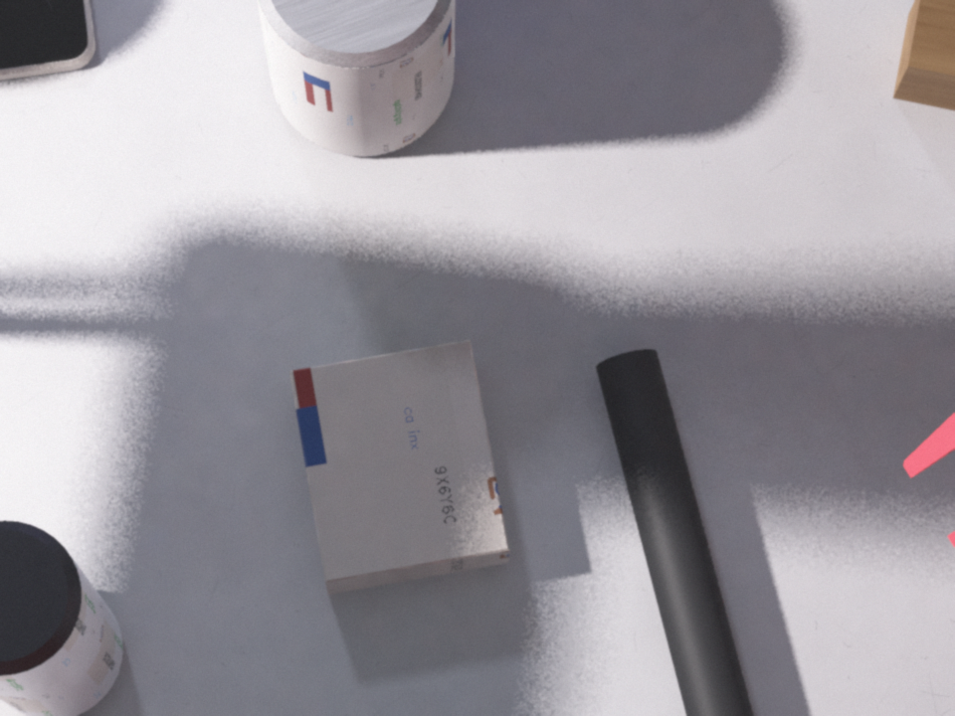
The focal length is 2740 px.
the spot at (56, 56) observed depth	110.4cm
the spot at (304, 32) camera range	100.0cm
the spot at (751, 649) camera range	105.6cm
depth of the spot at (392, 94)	103.7cm
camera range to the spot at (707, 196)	110.2cm
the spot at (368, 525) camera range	103.8cm
